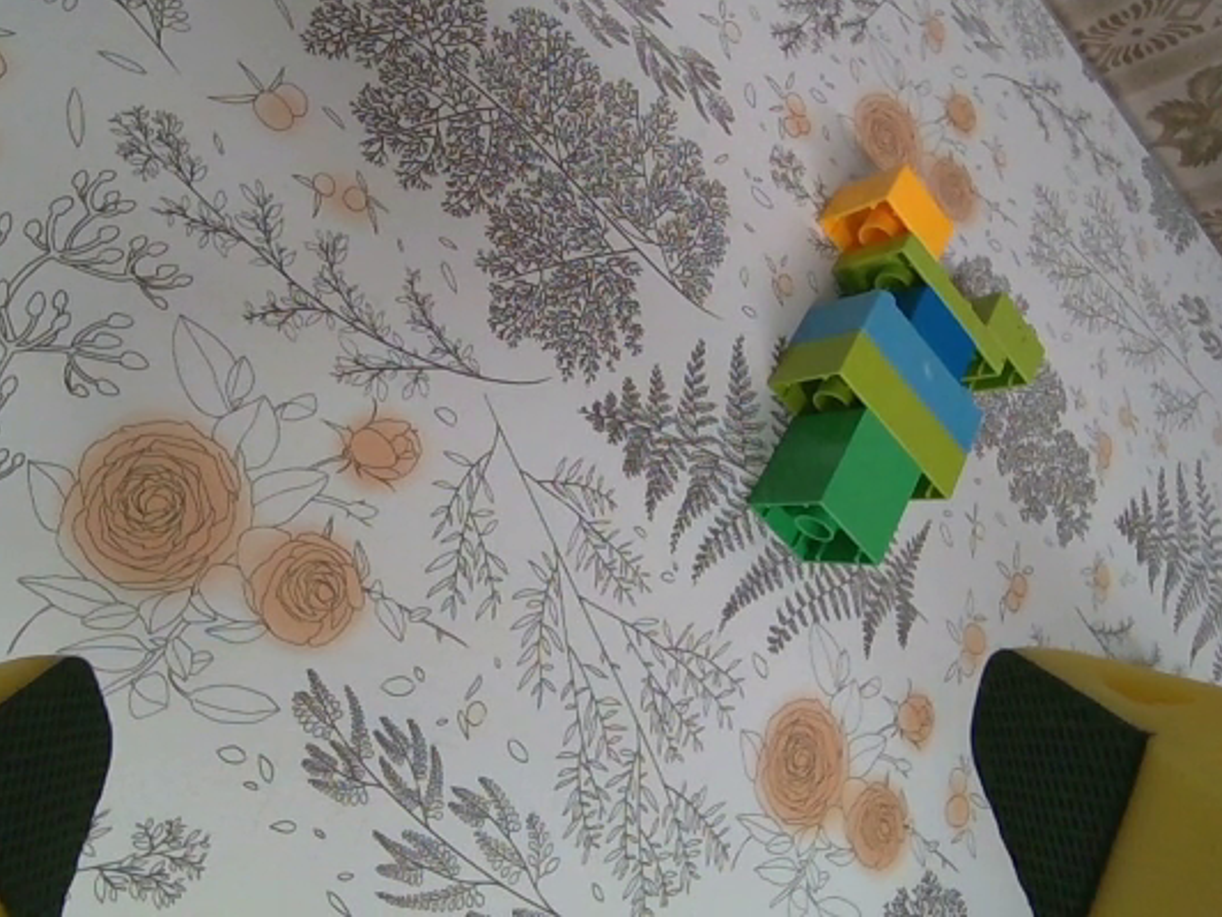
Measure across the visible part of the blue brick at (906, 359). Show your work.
True span ≈ 6.4 cm
Endpoints: (818, 304), (976, 402)
Apparent span = √((976 - 818)² + (402 - 304)²) = 186 px
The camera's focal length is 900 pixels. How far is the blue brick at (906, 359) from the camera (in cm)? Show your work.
Distance from the camera = focal length × true span / apparent span = 900 × 6.4 / 186 = 31.0 cm
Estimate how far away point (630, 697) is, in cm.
26.0
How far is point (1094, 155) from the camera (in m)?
0.441
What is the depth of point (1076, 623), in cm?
37.3
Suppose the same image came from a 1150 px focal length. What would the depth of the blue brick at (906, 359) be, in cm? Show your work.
Distance from the camera = focal length × true span / apparent span = 1150 × 6.4 / 186 = 39.6 cm
